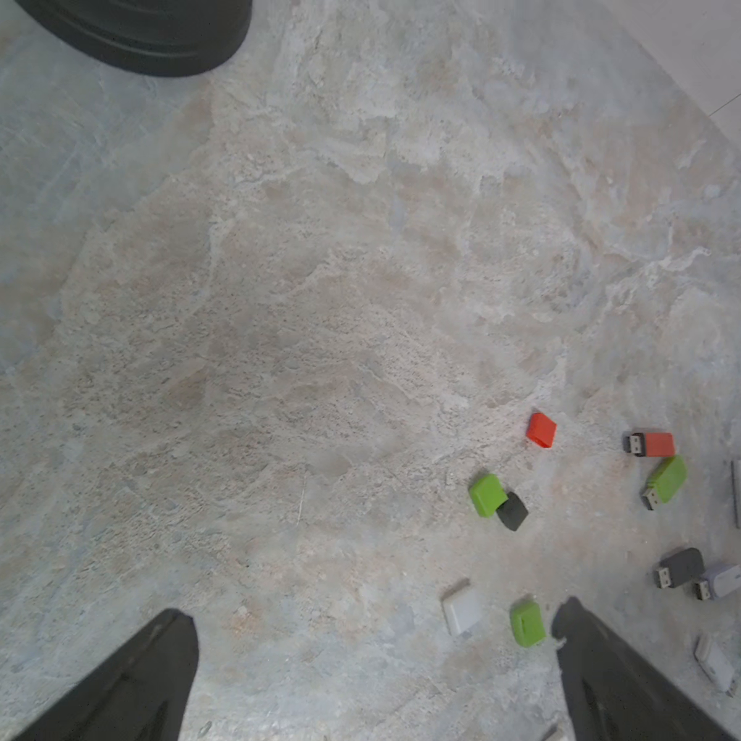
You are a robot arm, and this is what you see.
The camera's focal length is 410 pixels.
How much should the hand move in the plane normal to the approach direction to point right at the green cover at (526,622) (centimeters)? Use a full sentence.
The alignment correction needed for the green cover at (526,622) in the gripper's own frame is 8.3 centimeters to the right and 12.7 centimeters down.
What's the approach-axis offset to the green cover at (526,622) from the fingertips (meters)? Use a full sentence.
Only counting the approach direction, the green cover at (526,622) is forward of the fingertip plane by 0.090 meters.
